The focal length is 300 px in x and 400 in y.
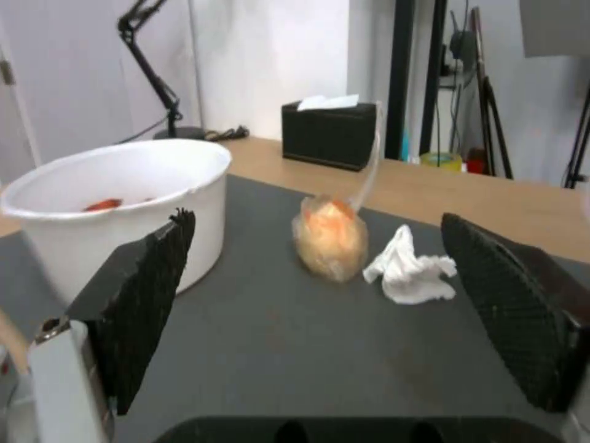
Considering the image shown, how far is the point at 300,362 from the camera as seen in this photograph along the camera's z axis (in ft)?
0.838

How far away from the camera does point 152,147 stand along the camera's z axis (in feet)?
1.468

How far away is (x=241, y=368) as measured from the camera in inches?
9.95

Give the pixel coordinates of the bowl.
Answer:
(117, 202)

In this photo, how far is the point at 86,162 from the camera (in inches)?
15.72

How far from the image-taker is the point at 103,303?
0.074 metres

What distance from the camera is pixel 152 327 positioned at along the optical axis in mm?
91

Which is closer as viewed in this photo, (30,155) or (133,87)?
(30,155)

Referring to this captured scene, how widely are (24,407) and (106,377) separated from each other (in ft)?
0.049

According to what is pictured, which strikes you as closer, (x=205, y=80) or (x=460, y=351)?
(x=460, y=351)

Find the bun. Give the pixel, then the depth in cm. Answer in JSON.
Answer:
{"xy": [329, 242], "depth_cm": 33.2}

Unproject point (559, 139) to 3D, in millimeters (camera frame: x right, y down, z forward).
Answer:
(1923, -443, 2157)

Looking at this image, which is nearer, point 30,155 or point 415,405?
point 415,405

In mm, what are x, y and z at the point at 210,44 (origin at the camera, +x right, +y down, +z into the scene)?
(-271, -421, 950)

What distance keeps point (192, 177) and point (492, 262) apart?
1.376ft

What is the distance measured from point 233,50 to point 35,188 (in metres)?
0.683

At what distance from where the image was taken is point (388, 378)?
0.791 feet

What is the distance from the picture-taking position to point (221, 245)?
388 millimetres

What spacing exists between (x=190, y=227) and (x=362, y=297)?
0.766 ft
